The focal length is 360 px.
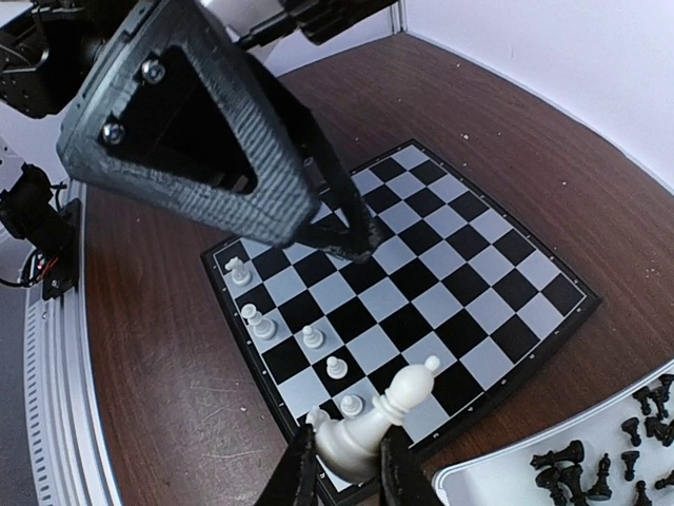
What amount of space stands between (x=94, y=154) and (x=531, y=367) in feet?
0.96

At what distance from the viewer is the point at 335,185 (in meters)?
0.15

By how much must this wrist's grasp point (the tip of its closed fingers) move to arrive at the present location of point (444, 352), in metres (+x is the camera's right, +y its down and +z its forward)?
(0.077, 0.024, 0.168)

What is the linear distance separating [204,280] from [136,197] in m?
0.29

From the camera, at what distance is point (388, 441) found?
0.263 feet

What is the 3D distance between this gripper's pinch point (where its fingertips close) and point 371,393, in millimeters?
168

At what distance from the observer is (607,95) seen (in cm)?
37.2

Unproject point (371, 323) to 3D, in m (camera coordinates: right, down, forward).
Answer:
(0.024, 0.059, 0.285)

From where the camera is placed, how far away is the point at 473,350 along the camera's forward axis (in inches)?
10.11

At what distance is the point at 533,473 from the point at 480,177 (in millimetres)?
306

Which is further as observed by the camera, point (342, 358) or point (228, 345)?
point (228, 345)

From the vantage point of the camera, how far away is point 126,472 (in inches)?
9.60

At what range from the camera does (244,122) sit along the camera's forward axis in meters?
0.08

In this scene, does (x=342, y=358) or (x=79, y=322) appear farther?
(x=79, y=322)

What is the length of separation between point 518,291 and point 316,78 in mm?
493

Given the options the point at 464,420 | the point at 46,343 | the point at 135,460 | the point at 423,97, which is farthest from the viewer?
the point at 423,97

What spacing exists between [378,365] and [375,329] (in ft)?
0.10

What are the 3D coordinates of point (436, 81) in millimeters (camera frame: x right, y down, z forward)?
(152, -271, 517)

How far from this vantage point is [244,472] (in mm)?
240

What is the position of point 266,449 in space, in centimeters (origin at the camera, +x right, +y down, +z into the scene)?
(-6.0, 15.8, 25.1)

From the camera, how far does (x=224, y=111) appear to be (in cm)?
8.0

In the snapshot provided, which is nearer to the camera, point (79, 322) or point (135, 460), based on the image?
point (135, 460)

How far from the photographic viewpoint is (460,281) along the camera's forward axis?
293 millimetres

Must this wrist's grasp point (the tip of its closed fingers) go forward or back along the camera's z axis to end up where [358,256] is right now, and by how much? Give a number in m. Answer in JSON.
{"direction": "forward", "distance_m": 0.058}

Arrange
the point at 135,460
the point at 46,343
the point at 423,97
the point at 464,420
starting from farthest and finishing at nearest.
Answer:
the point at 423,97 → the point at 46,343 → the point at 135,460 → the point at 464,420

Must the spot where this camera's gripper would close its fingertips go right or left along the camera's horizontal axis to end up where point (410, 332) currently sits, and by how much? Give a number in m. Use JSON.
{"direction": "right", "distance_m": 0.052}

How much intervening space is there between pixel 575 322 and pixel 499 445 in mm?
119
